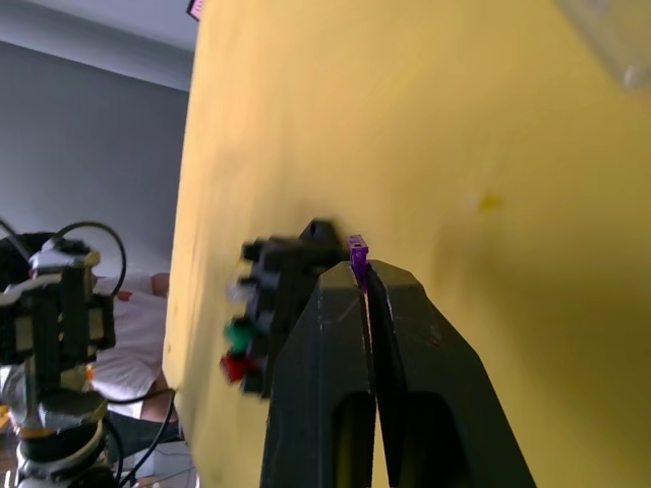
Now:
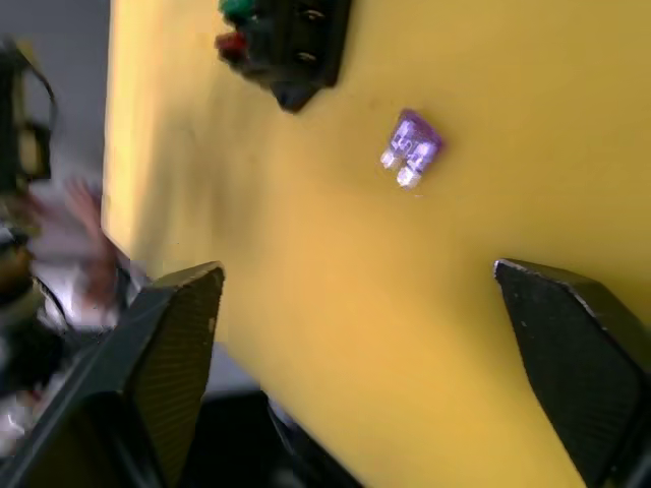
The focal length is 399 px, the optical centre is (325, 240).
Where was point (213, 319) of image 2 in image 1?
on the gripper
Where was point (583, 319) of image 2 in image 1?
on the gripper
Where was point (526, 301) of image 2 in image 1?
on the gripper
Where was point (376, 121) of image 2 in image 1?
hidden
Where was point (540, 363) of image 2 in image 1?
on the gripper
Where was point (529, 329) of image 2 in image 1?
on the gripper
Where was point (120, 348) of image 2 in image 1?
on the gripper
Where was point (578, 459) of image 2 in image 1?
on the gripper
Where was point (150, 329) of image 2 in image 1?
on the gripper
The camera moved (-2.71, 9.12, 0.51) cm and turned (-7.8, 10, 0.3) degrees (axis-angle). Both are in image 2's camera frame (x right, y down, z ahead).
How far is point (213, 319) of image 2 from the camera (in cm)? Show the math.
In image 1: it moves with the camera, so can't triangulate
Estimated depth ≈ 9.4 cm
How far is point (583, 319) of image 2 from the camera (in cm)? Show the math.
In image 1: it moves with the camera, so can't triangulate
Estimated depth ≈ 6.7 cm
